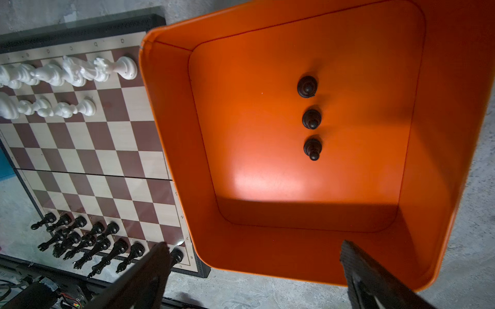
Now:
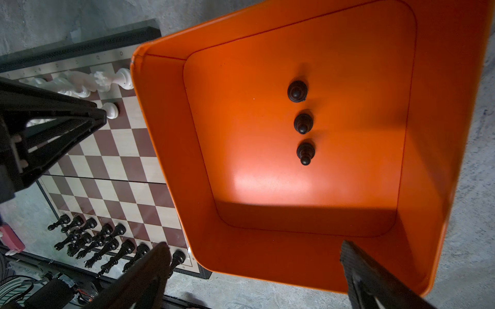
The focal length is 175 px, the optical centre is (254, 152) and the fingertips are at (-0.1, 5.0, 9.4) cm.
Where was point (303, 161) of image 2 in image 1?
[312, 156]
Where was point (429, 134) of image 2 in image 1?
[437, 130]
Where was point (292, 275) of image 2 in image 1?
[294, 271]
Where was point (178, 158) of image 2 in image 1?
[183, 152]
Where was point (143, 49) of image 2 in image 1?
[153, 35]
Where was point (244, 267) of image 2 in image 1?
[246, 264]
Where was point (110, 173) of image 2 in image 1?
[105, 169]
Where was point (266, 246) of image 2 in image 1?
[269, 243]
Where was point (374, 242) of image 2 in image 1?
[375, 238]
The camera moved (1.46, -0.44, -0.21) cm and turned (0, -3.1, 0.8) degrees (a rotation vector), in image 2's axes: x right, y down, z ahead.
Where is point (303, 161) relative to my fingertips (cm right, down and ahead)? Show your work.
Same point in image 1: (312, 156)
Lens distortion: small
With the camera's turn undone = (312, 156) rotated by (0, 3.1, -0.8) degrees = (323, 155)
Disparity in x = 323 - 303 = 20 px
Pixels from centre = 323 - 254 = 69 px
Depth = (focal length * move right - pixels from centre * move ahead) / disparity = (175 * 1.46 - 69 * (-0.21)) / 20 = (255.5 - (-14.49)) / 20 = 269.99 / 20 = 13.5 cm
Right of the camera = (x - centre x) * depth / focal length = (303 - 254) * 13.5 / 175 = 3.8 cm
Down from the camera = (y - centre y) * depth / focal length = (161 - 152) * 13.5 / 175 = 0.7 cm
Offset = (right, down, depth) - fingertips = (3.8, 0.7, 13.5) - (-0.1, 5.0, 9.4) = (3.9, -4.3, 4.1) cm
Would closing now pinch that exact spot? no
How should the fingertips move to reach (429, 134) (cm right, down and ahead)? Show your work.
Same point in image 1: (437, 130)
Lens distortion: small
With the camera's turn undone = (437, 130) rotated by (0, 3.1, -0.8) degrees = (458, 126)
Disparity in x = 458 - 429 = 29 px
Pixels from centre = 458 - 254 = 204 px
Depth = (focal length * move right - pixels from centre * move ahead) / disparity = (175 * 1.46 - 204 * (-0.21)) / 29 = (255.5 - (-42.84)) / 29 = 298.34 / 29 = 10.3 cm
Right of the camera = (x - centre x) * depth / focal length = (429 - 254) * 10.3 / 175 = 10.3 cm
Down from the camera = (y - centre y) * depth / focal length = (134 - 152) * 10.3 / 175 = -1.1 cm
Offset = (right, down, depth) - fingertips = (10.3, -1.1, 10.3) - (-0.1, 5.0, 9.4) = (10.4, -6.1, 0.9) cm
Would closing now pinch that exact spot? no
